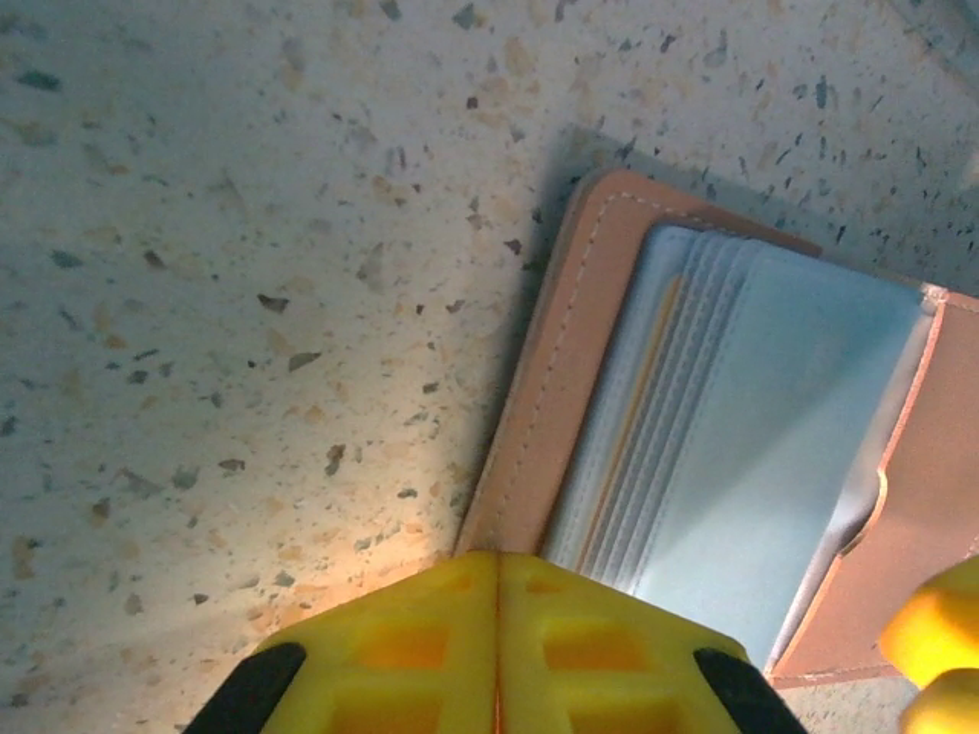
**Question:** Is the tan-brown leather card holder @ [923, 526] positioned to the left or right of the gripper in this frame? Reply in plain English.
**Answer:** Measured against the claw, the tan-brown leather card holder @ [923, 526] lies right.

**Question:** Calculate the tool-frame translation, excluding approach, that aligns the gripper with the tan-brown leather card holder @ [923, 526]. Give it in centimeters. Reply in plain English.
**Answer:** Aligning the claw with the tan-brown leather card holder @ [923, 526] in the end effector's frame takes 11.3 centimeters to the right and 3.6 centimeters down.

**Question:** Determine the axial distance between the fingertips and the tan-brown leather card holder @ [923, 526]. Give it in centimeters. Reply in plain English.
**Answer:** The remaining forward travel before the fingers are even with the tan-brown leather card holder @ [923, 526] is 5.4 centimeters.

